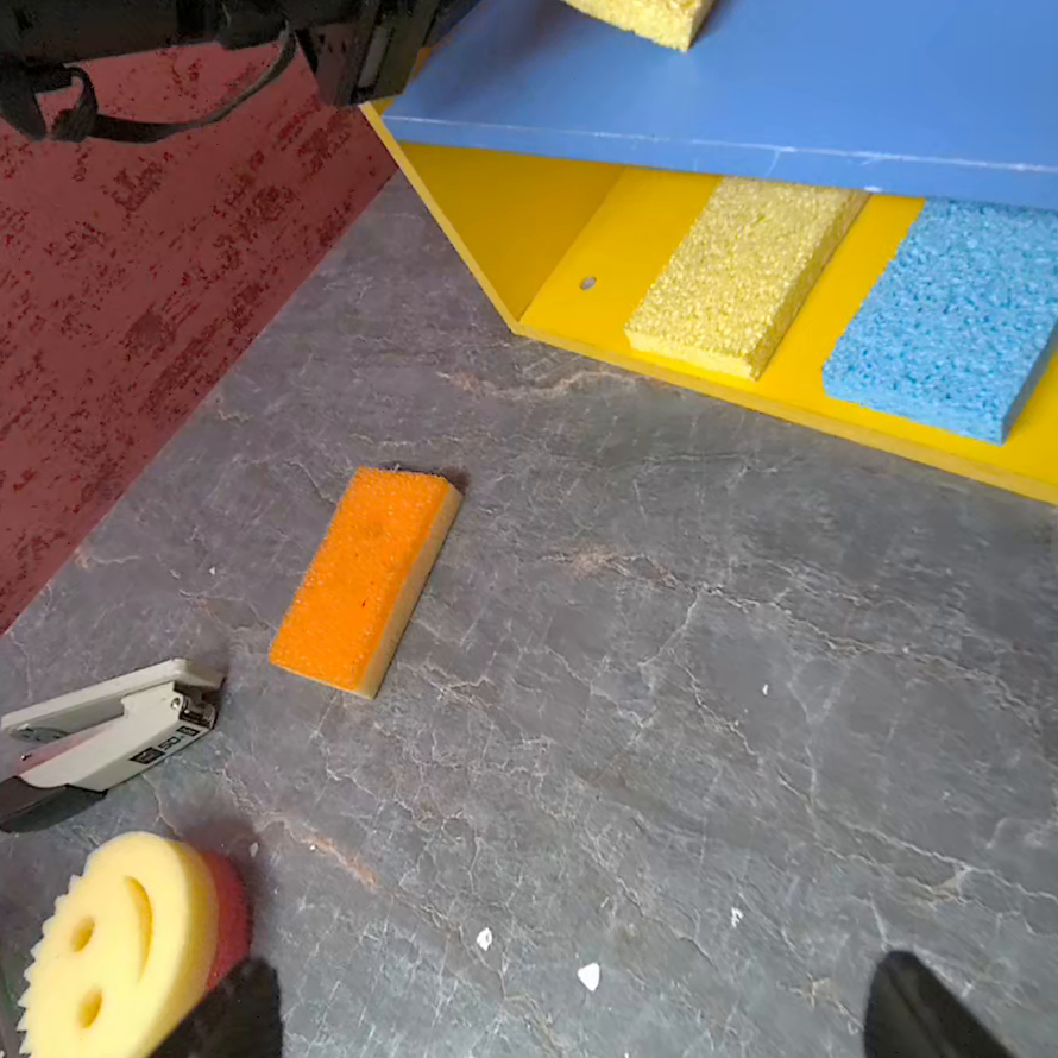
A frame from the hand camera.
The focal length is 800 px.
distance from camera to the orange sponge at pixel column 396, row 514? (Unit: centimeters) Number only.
43
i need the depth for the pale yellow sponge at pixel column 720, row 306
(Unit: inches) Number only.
15
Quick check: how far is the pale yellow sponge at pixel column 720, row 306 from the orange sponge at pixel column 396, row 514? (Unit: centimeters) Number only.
20
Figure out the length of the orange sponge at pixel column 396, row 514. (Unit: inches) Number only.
5
